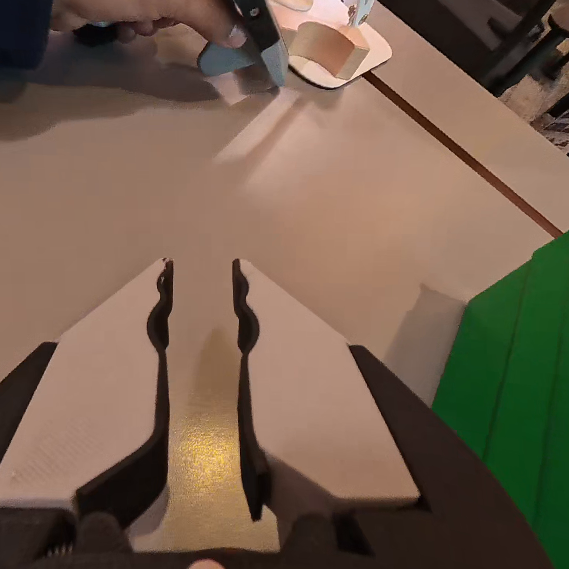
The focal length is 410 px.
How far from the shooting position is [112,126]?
0.790 ft

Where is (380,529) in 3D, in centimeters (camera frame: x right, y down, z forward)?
(1.3, 3.5, 6.2)

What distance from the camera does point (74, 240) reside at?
191mm

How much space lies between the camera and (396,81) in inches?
17.80

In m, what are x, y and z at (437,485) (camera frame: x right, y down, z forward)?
(0.023, 0.032, 0.070)

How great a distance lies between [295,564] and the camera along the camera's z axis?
5.2 cm

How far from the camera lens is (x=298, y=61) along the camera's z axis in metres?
0.375

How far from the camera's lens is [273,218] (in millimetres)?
268

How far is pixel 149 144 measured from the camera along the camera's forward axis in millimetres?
248

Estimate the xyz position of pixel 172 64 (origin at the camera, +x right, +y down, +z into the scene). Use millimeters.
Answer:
(-85, -160, 298)

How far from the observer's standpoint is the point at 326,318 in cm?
24.7

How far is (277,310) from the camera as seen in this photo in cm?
10.8
